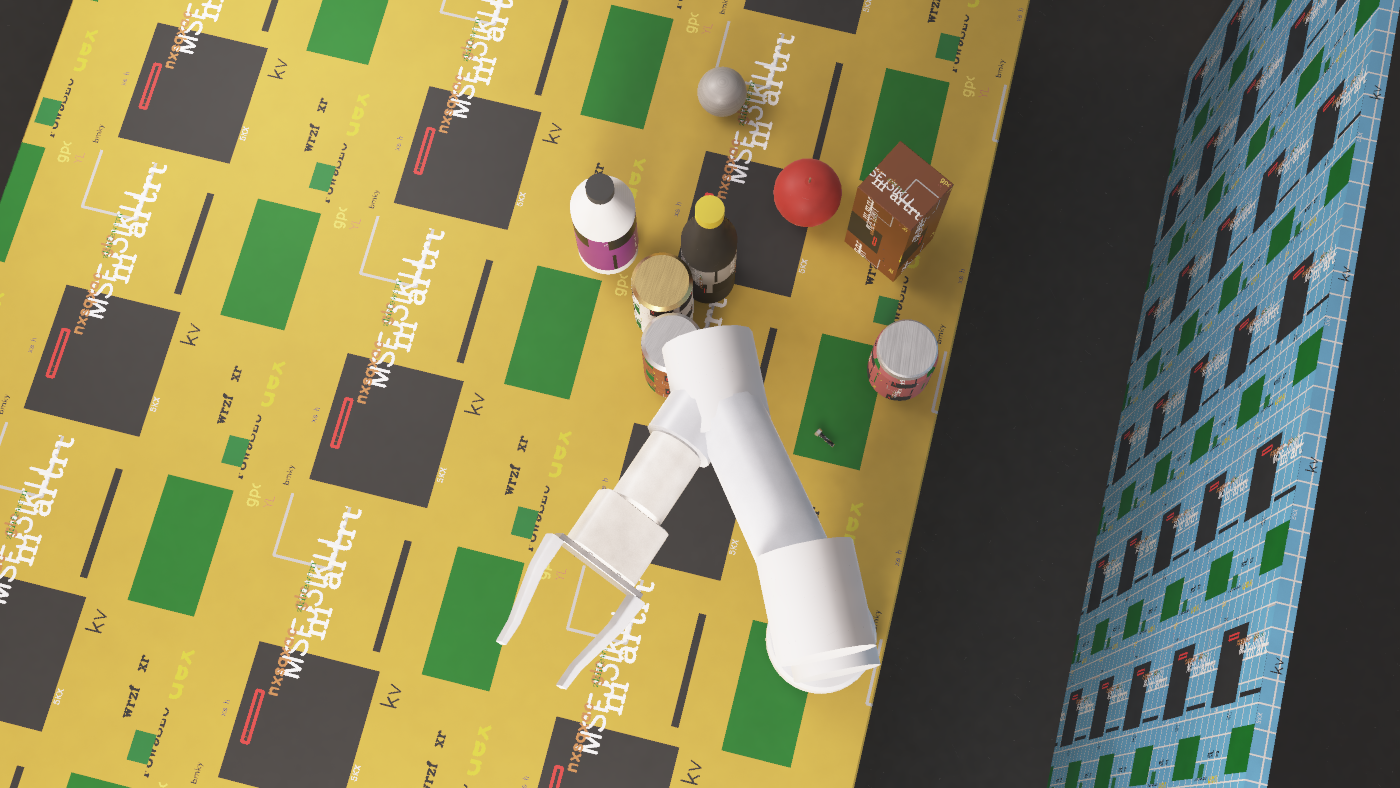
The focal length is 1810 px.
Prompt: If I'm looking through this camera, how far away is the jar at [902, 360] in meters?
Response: 1.93 meters

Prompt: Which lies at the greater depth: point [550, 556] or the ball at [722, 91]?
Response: The ball at [722, 91]

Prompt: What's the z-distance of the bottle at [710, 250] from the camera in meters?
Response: 1.89 meters

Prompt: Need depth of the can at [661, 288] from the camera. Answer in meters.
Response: 1.92 meters

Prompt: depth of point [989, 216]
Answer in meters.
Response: 2.75 meters

